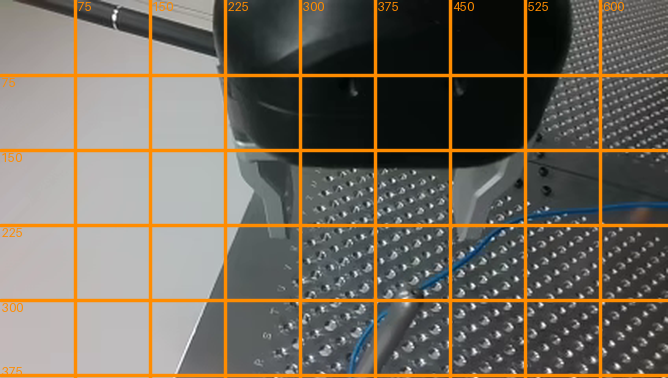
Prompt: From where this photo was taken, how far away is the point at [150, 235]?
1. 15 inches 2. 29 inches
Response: 1

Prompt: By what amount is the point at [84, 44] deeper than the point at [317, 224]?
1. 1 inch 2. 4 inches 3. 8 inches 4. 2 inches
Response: 2

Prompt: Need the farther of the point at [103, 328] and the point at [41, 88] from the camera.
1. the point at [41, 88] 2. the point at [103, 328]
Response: 1

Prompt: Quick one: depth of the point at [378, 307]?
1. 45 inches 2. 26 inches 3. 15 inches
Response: 3

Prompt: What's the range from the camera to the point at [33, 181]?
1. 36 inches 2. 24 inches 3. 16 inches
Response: 3

